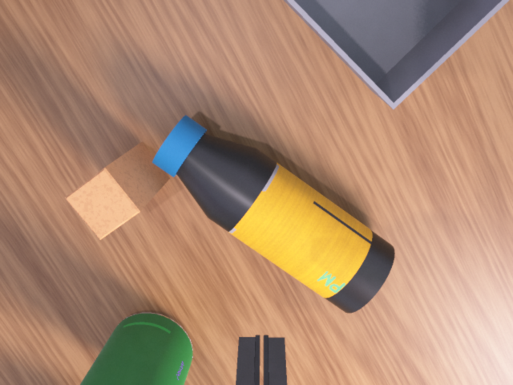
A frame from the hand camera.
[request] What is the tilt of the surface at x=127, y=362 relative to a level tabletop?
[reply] 90 degrees
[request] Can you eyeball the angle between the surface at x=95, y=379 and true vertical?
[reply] 0 degrees
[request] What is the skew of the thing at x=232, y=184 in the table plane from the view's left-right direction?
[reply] 35 degrees
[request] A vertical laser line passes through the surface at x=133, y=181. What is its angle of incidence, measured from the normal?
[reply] 90 degrees
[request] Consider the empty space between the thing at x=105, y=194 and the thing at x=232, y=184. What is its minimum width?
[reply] 7 mm
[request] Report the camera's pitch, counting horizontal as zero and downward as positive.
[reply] 72 degrees
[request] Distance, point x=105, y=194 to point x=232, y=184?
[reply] 59 mm
